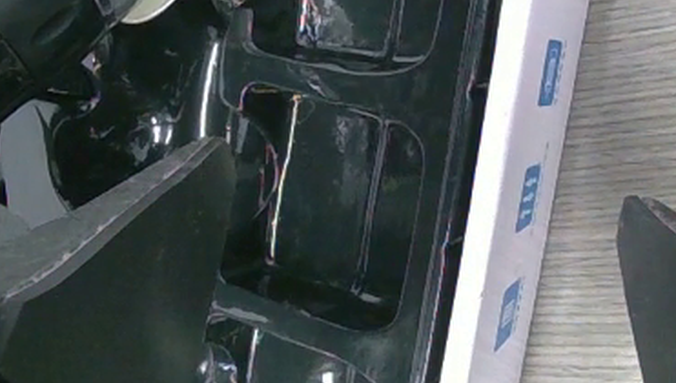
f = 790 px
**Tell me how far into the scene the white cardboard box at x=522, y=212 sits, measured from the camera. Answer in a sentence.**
The white cardboard box at x=522, y=212 has a depth from the camera of 185 millimeters.

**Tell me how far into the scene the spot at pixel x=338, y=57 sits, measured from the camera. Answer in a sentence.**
The spot at pixel x=338, y=57 has a depth from the camera of 193 millimeters.

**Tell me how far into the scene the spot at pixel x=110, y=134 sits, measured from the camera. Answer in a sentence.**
The spot at pixel x=110, y=134 has a depth from the camera of 235 millimeters.

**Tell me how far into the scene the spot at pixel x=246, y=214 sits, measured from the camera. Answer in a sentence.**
The spot at pixel x=246, y=214 has a depth from the camera of 215 millimeters.

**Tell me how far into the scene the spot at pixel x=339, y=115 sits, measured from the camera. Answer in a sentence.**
The spot at pixel x=339, y=115 has a depth from the camera of 200 millimeters.

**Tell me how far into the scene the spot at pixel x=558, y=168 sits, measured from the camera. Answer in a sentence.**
The spot at pixel x=558, y=168 has a depth from the camera of 214 millimeters.

